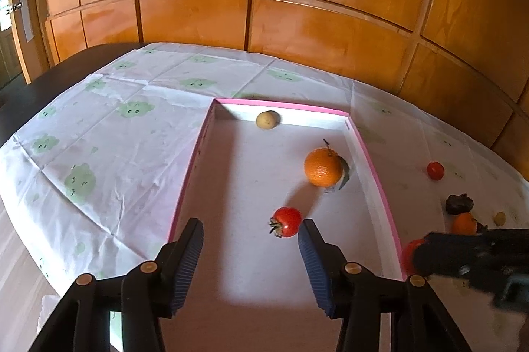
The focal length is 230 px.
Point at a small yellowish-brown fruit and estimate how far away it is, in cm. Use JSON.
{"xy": [268, 120], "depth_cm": 27.9}
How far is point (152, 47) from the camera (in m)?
0.523
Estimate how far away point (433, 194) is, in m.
0.241
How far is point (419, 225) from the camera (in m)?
0.205
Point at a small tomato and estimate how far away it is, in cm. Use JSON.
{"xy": [286, 222], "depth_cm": 17.7}
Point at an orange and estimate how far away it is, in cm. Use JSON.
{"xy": [323, 167], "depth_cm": 21.1}
